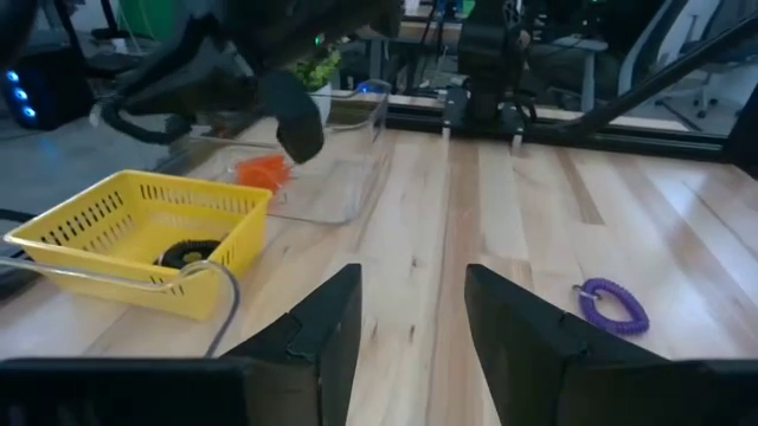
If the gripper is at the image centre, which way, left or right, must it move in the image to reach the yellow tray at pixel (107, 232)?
left
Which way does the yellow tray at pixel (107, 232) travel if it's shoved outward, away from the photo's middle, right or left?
left
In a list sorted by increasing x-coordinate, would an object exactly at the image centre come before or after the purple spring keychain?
before
